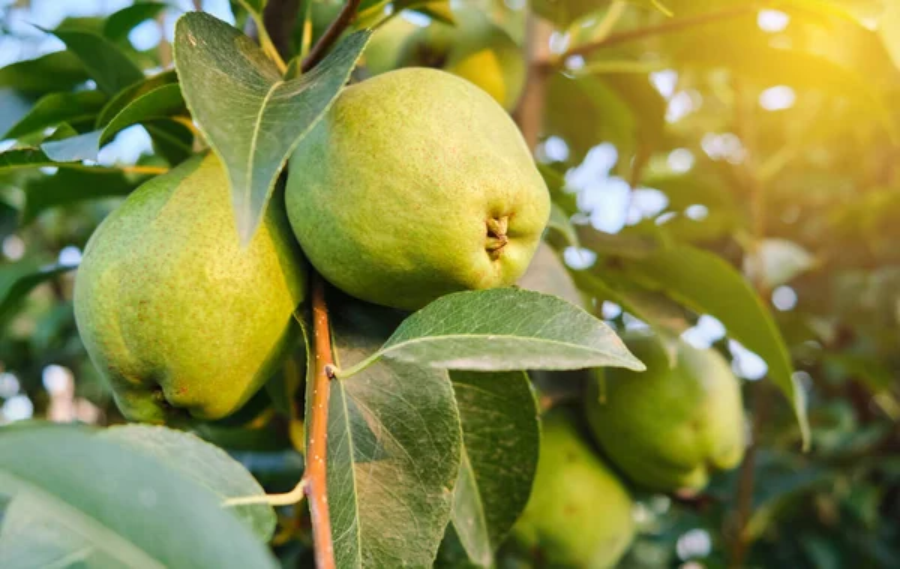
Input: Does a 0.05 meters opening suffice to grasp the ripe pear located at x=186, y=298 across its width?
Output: no
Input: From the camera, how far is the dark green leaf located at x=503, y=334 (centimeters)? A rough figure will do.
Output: about 36 centimeters
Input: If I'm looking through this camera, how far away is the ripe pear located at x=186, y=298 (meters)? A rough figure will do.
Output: about 0.39 meters
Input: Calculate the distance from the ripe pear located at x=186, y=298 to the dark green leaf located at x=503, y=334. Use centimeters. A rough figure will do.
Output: about 11 centimeters
